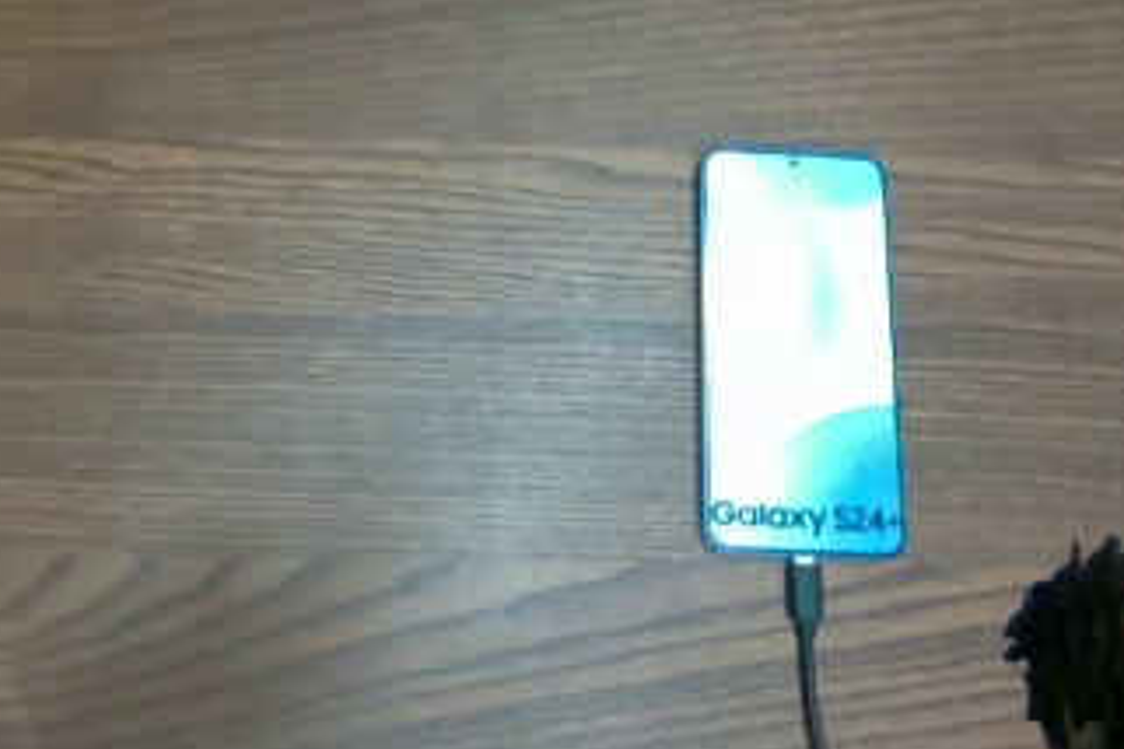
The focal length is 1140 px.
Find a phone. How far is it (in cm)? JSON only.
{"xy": [796, 253], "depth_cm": 45.5}
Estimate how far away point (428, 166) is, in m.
0.466
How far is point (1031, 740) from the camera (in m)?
0.414
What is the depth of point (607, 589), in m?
0.423
